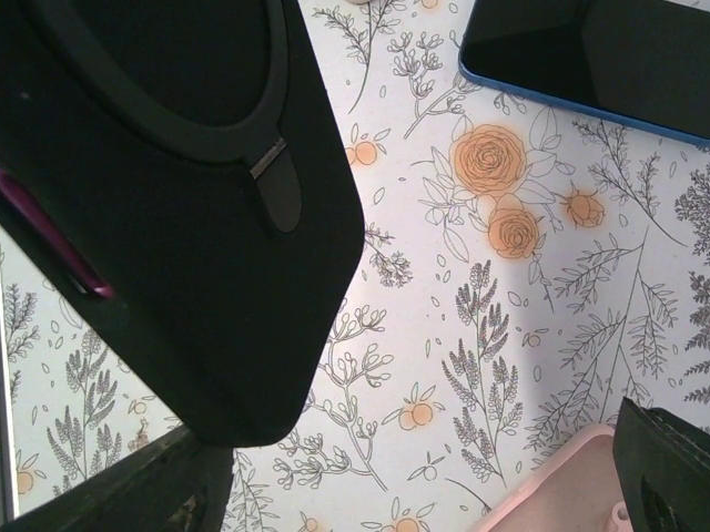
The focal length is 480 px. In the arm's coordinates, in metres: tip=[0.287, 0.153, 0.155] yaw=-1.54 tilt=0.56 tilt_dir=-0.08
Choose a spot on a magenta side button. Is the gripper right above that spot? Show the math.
Magenta side button: at (94, 285)
Going straight down, the gripper lands at: (418, 371)
Gap right in the image ~ -0.046 m
Gap up in the image ~ 0.028 m
Image right, in the arm's axes = (cos(yaw), sin(yaw)) = (cos(-1.54), sin(-1.54)) = (0.031, -1.000)
Image up, in the arm's axes = (-sin(yaw), cos(yaw)) = (1.000, 0.031)
Move = gap right * image right + gap up * image up = -0.046 * (0.031, -1.000) + 0.028 * (1.000, 0.031) = (0.027, 0.047) m
New position = tip + move = (0.287, 0.153) + (0.027, 0.047) = (0.314, 0.200) m
Distance to move = sqrt(0.027**2 + 0.047**2) = 0.054 m
Lined up (within 0.02 m)? 0.054 >= 0.02, so no
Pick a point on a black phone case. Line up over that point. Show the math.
Black phone case: at (215, 318)
Going straight down, the gripper lands at: (418, 371)
Gap right in the image ~ -0.036 m
Gap up in the image ~ 0.024 m
Image right, in the arm's axes = (cos(yaw), sin(yaw)) = (cos(-1.54), sin(-1.54)) = (0.031, -1.000)
Image up, in the arm's axes = (-sin(yaw), cos(yaw)) = (1.000, 0.031)
Move = gap right * image right + gap up * image up = -0.036 * (0.031, -1.000) + 0.024 * (1.000, 0.031) = (0.023, 0.037) m
New position = tip + move = (0.287, 0.153) + (0.023, 0.037) = (0.310, 0.190) m
Distance to move = sqrt(0.023**2 + 0.037**2) = 0.044 m
Already lined up (within 0.02 m)? 0.044 >= 0.02, so no
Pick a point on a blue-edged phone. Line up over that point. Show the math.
Blue-edged phone: at (632, 61)
Going straight down, the gripper lands at: (418, 371)
Gap right in the image ~ 0.113 m
Gap up in the image ~ 0.161 m
Image right, in the arm's axes = (cos(yaw), sin(yaw)) = (cos(-1.54), sin(-1.54)) = (0.031, -1.000)
Image up, in the arm's axes = (-sin(yaw), cos(yaw)) = (1.000, 0.031)
Move = gap right * image right + gap up * image up = 0.113 * (0.031, -1.000) + 0.161 * (1.000, 0.031) = (0.165, -0.108) m
New position = tip + move = (0.287, 0.153) + (0.165, -0.108) = (0.452, 0.045) m
Distance to move = sqrt(0.165**2 + (-0.108)**2) = 0.197 m
Already lined up (within 0.02 m)? 0.197 >= 0.02, so no
